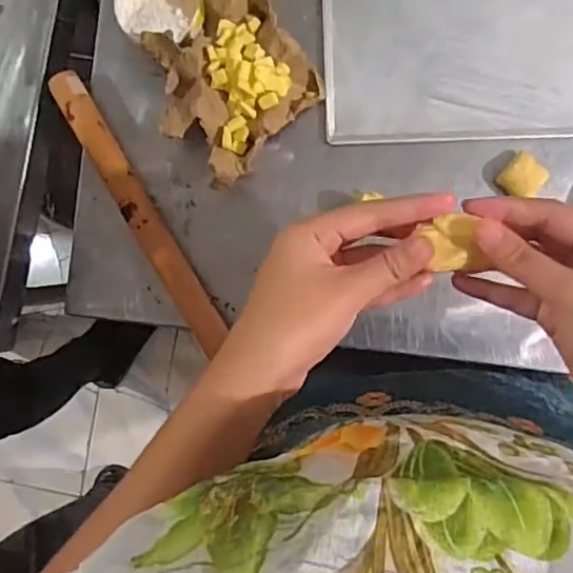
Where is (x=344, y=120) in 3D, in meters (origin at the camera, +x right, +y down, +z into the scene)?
(0.052, -0.148, 0.539)

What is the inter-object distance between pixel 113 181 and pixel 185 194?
0.211ft

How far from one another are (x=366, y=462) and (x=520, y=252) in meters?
0.144

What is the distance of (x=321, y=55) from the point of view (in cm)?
53.8

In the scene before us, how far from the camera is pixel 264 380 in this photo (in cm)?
31.5

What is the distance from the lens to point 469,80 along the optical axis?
0.534 m

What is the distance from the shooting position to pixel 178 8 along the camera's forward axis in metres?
0.526

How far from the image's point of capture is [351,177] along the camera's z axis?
1.794 feet

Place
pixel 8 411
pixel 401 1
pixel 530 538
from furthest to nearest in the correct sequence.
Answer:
1. pixel 8 411
2. pixel 401 1
3. pixel 530 538

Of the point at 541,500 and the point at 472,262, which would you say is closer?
the point at 541,500

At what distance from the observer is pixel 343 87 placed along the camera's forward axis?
538 millimetres

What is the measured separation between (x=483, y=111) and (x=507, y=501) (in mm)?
399

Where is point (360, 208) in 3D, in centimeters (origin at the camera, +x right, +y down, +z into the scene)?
(4.0, -4.3, 33.6)

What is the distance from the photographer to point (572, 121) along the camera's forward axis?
527mm

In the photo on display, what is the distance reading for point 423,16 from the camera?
1.740 feet

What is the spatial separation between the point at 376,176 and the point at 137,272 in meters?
0.234

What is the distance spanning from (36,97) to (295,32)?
0.251m

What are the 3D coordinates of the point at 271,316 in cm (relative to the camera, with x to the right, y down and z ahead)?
(-0.8, 1.5, 32.2)

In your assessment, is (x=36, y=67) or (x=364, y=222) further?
(x=36, y=67)

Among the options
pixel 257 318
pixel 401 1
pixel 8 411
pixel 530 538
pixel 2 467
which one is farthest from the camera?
pixel 2 467

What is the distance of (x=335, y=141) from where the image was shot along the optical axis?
544mm

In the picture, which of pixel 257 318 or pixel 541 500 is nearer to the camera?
pixel 541 500

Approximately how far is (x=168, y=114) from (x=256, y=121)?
0.249ft
